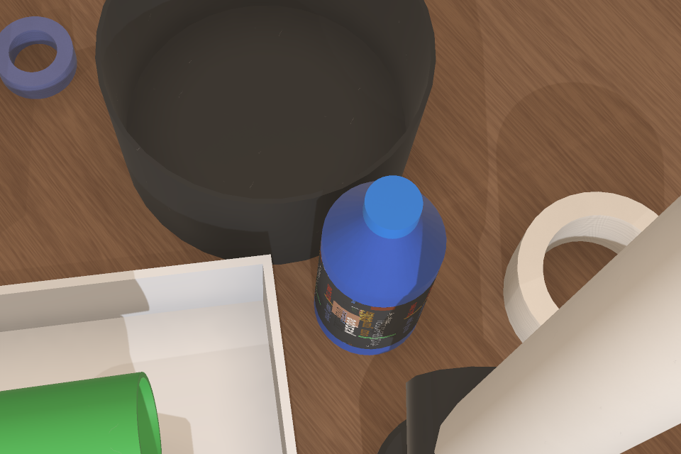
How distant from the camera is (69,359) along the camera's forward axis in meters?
0.756

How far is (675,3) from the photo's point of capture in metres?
0.876

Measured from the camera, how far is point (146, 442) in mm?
678

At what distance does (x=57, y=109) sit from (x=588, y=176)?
0.362m

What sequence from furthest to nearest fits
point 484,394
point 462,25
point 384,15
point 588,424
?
point 462,25 → point 384,15 → point 484,394 → point 588,424

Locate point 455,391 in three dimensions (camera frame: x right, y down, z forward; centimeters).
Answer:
(5.7, 8.2, 60.4)

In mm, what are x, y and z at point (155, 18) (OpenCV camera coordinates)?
(-122, -137, 799)

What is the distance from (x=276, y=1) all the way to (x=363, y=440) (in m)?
0.310

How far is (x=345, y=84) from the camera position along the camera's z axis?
833 millimetres

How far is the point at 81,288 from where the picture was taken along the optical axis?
2.309ft

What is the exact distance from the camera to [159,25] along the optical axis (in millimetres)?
812

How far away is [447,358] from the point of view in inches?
30.45

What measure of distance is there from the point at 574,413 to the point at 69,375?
415mm

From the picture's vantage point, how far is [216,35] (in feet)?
2.759

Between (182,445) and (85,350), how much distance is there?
0.283 ft

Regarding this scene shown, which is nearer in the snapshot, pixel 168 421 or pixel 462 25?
pixel 168 421

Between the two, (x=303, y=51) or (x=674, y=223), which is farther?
(x=303, y=51)
